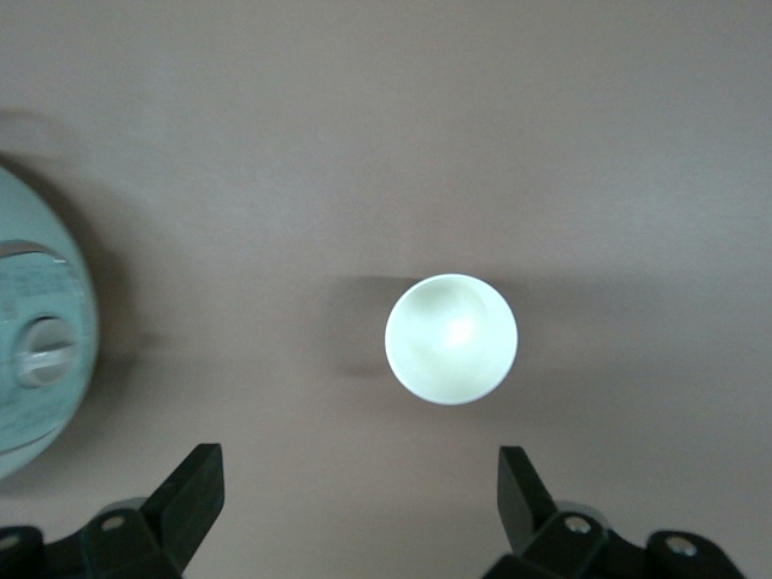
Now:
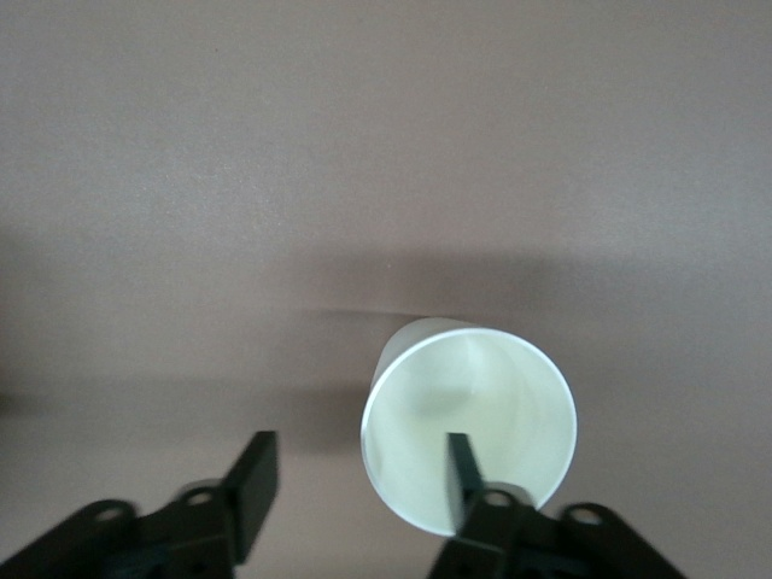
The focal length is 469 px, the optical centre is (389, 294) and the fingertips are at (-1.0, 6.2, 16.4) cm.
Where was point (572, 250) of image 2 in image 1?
[533, 232]
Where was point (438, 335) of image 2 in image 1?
[433, 277]
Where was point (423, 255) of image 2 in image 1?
[428, 237]
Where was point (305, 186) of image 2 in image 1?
[348, 192]
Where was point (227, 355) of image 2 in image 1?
[296, 308]
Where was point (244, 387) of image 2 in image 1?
[307, 330]
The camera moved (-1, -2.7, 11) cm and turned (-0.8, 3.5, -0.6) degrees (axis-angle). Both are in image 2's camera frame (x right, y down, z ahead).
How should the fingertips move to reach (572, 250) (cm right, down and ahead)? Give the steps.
Same point in image 1: (533, 232)
Lens distortion: small
Without the rotation = (533, 232) rotated by (0.8, -3.5, 0.6) degrees = (503, 228)
Disparity in x = 503 - 572 = -69 px
Pixels from centre = 503 - 389 = 114 px
Depth = (focal length * move right - pixels from centre * move ahead) / disparity = (469 * (-1) - 114 * 11) / (-69) = (-469 - 1254) / (-69) = -1723 / (-69) = 25.0 cm
Right of the camera = (x - centre x) * depth / focal length = (572 - 389) * 25.0 / 469 = 9.8 cm
Down from the camera = (y - centre y) * depth / focal length = (250 - 294) * 25.0 / 469 = -2.3 cm
Offset = (right, down, depth) - fingertips = (9.8, -2.3, 25.0) - (-1.0, 6.2, 16.4) = (10.8, -8.5, 8.6) cm
Between the fingers? no
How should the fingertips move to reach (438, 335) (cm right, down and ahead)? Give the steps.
Same point in image 1: (433, 277)
Lens distortion: small
Without the rotation = (433, 277) rotated by (0.8, -3.5, 0.6) degrees = (404, 271)
Disparity in y = 271 - 335 = -64 px
Pixels from centre = 271 - 294 = -23 px
Depth = (focal length * move down - pixels from centre * move ahead) / disparity = (469 * (-2.7) - (-23) * 11) / (-64) = (-1266.3 - (-253)) / (-64) = -1013.3 / (-64) = 15.8 cm
Right of the camera = (x - centre x) * depth / focal length = (438 - 389) * 15.8 / 469 = 1.7 cm
Down from the camera = (y - centre y) * depth / focal length = (335 - 294) * 15.8 / 469 = 1.4 cm
Offset = (right, down, depth) - fingertips = (1.7, 1.4, 15.8) - (-1.0, 6.2, 16.4) = (2.7, -4.8, -0.6) cm
Between the fingers? no
